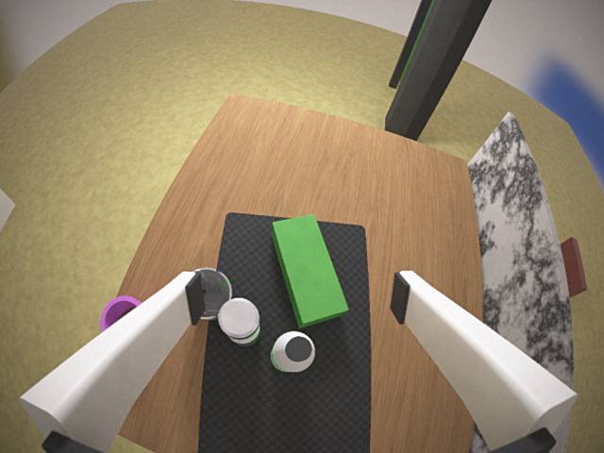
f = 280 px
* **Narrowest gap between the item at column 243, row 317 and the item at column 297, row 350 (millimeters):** 30
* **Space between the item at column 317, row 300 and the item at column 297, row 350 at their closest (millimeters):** 27
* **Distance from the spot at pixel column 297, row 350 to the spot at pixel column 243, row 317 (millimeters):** 86
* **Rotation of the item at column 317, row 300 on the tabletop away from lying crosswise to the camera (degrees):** 73
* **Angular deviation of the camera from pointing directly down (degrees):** 30
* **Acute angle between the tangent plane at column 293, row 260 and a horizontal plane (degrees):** 0
